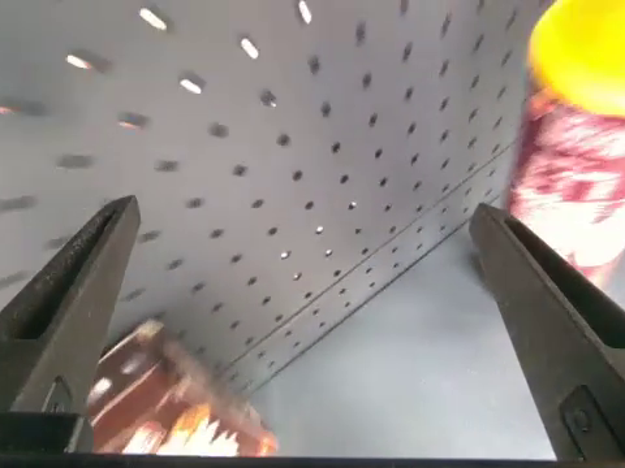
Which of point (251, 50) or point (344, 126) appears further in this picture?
point (344, 126)

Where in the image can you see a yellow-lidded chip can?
(597, 143)

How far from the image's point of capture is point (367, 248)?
0.30 metres

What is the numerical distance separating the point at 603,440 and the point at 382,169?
0.626 ft

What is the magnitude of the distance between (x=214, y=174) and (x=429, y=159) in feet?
0.50

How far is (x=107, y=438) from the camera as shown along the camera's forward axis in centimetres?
17.0

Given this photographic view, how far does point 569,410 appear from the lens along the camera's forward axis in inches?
3.45

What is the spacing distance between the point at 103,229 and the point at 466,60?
0.697 ft

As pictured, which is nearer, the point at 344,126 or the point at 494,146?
the point at 344,126

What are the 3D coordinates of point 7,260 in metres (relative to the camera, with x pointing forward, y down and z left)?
(0.143, 0.010, 0.111)

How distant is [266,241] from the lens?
230mm

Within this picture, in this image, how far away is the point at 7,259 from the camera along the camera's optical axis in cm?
14.3

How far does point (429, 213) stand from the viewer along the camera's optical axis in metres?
0.32

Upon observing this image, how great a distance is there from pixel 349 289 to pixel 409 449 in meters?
0.11

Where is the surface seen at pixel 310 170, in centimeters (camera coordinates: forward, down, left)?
(21.7, -3.2, 0.1)

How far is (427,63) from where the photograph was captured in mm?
221

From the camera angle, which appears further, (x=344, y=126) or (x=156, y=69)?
(x=344, y=126)

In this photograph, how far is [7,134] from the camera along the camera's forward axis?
0.391 ft
